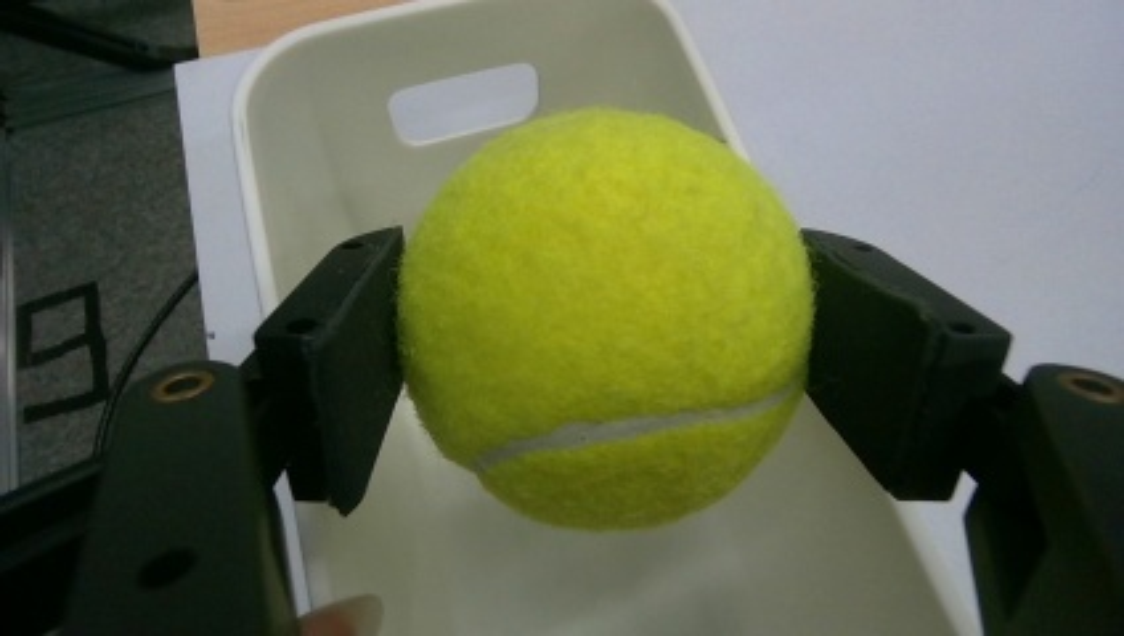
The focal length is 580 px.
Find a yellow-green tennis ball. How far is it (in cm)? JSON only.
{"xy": [603, 319], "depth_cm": 7.6}
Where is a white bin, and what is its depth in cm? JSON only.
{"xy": [319, 160], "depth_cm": 14.9}
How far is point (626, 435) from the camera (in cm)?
8.0
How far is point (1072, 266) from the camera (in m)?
0.215
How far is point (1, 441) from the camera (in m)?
0.831
